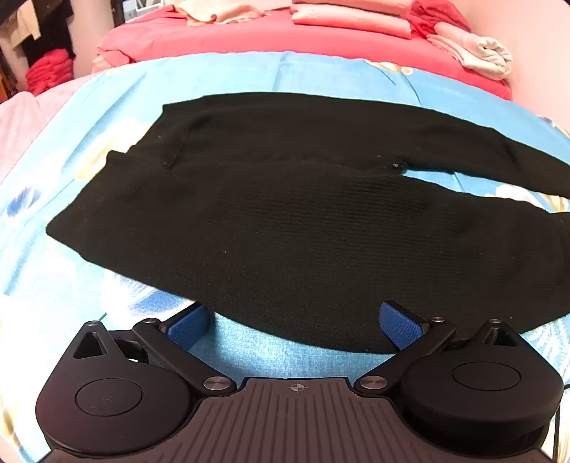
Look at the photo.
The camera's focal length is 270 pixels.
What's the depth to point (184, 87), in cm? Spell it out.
thirty-five centimetres
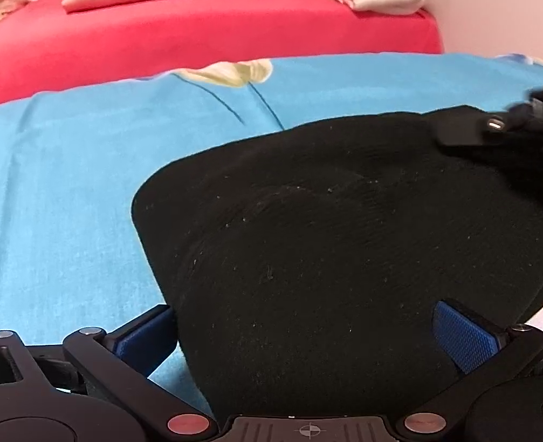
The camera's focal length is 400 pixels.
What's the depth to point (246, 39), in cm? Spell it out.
seventy-nine centimetres
